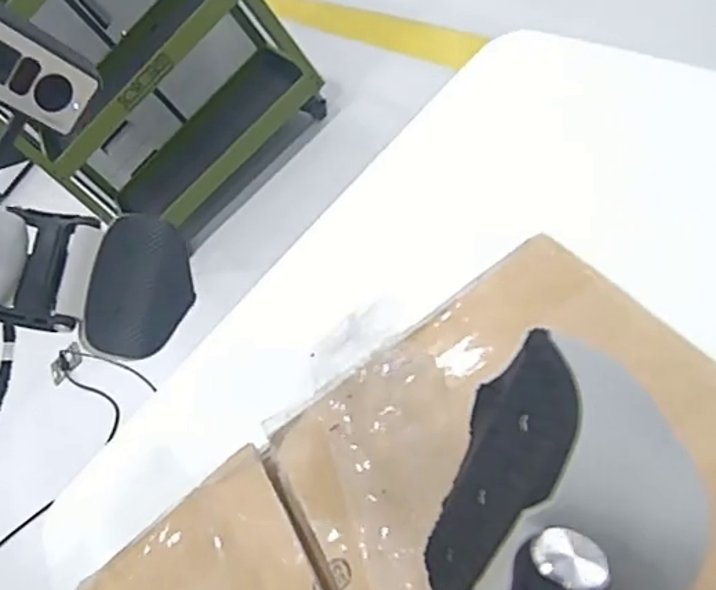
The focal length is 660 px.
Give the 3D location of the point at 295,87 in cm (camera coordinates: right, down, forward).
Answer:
(-15.5, -50.6, 163.6)

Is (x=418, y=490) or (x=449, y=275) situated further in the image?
(x=449, y=275)

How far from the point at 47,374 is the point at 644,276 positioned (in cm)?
170.4

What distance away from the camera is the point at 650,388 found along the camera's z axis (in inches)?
7.38

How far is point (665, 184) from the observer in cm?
41.8

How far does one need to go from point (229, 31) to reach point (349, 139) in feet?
1.418

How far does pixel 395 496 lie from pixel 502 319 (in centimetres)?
6.6

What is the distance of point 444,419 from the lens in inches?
8.46

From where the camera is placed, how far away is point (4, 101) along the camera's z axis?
0.274 metres

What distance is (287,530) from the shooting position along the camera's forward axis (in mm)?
223

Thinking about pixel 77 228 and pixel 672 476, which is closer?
pixel 672 476

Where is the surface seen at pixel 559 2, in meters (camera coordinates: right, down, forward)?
(0.414, -0.619, 1.537)

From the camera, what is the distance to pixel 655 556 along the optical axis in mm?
83

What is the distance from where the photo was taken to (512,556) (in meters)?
0.080

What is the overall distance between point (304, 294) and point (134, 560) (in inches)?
12.12

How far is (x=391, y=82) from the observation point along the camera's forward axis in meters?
1.691

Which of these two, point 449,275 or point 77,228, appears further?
point 449,275

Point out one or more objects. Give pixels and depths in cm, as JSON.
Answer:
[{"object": "green cart", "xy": [168, 17], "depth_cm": 146.7}, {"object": "tape", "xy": [388, 389], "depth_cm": 23.2}]
